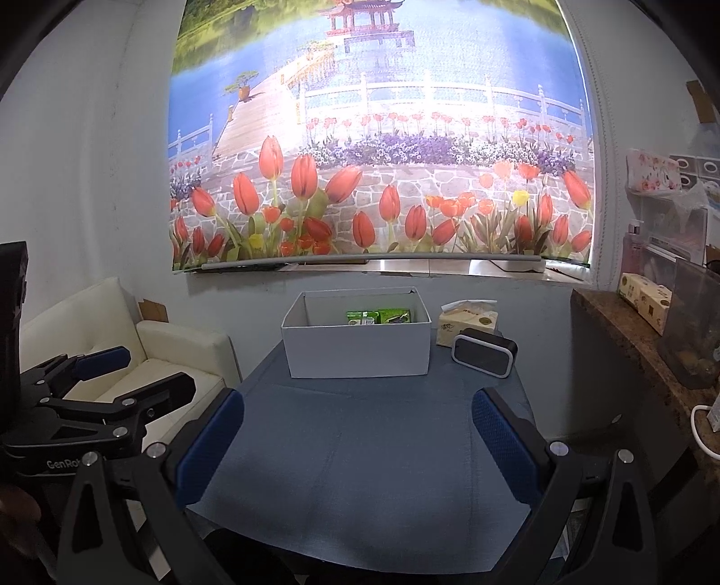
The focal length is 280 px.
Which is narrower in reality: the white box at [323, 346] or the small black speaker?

The small black speaker.

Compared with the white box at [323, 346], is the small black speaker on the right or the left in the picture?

Right.

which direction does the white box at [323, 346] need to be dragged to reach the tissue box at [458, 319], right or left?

Right.

